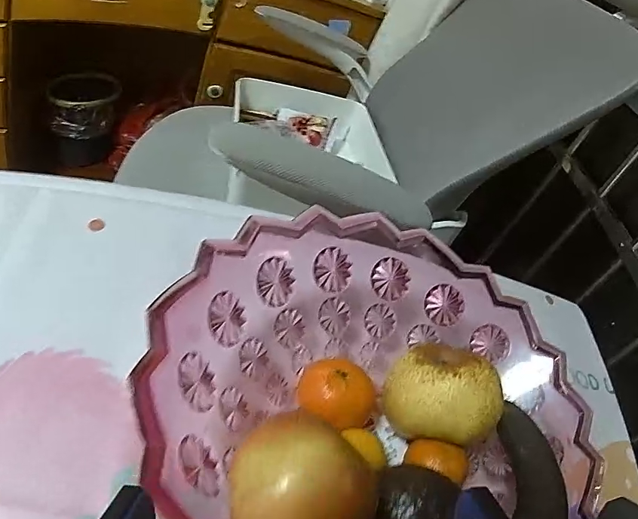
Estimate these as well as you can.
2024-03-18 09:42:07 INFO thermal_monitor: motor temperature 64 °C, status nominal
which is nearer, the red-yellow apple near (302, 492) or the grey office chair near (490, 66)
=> I'd say the red-yellow apple.
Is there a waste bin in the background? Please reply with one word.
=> Yes
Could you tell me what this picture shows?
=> A pink scalloped tray of assorted fruit sits on a pale patterned tabletop, with a grey chair, a wooden desk and a waste bin behind it.
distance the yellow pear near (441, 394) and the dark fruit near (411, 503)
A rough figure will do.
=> The distance is about 0.06 m.
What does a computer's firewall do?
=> It filters network traffic to block unwanted or unauthorised connections.
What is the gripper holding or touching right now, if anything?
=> It doesn't appear to be holding anything.
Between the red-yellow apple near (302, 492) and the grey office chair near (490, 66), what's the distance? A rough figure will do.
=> Approximately 0.64 m.
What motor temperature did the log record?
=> 64 °C
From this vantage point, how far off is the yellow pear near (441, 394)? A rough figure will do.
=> Close to 0.23 m.
